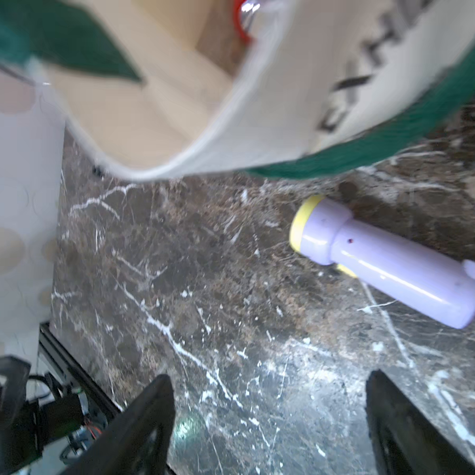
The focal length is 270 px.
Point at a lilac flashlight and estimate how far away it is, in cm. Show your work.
Pixel: (440, 285)
Edge pixels: (376, 287), (398, 236)
Apparent size = √((398 − 376)² + (287 − 236)²) = 56 px
Physical size ≈ 3.5 cm
Distance = focal length × physical size ÷ apparent size = 270 × 3.5 ÷ 56 = 16.9 cm
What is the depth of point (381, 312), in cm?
20.4
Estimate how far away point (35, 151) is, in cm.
62.7
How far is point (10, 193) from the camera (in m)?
0.60
